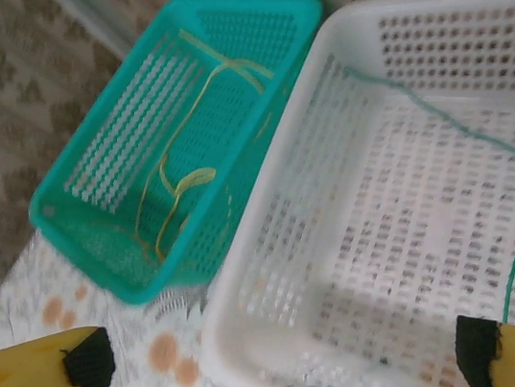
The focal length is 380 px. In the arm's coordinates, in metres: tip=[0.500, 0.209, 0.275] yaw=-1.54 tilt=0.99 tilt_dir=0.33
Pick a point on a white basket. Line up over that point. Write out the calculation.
White basket: pixel (386, 219)
Going straight down, the gripper lands at: (416, 379)
Offset right in the image ≈ -0.004 m
Offset up in the image ≈ 0.139 m
Image right, in the arm's axes = (cos(yaw), sin(yaw)) = (cos(-1.54), sin(-1.54)) = (0.031, -1.000)
Image up, in the arm's axes = (-sin(yaw), cos(yaw)) = (1.000, 0.031)
Move = offset right · image right + offset up · image up = -0.004 · (0.031, -1.000) + 0.139 · (1.000, 0.031) = (0.139, 0.008) m
Target = tip + move = (0.500, 0.209) + (0.139, 0.008) = (0.639, 0.217) m
Length of the move = √(0.139² + 0.008²) = 0.139 m
Lined up before moving (within 0.02 m)? 0.139 ≥ 0.02, so no
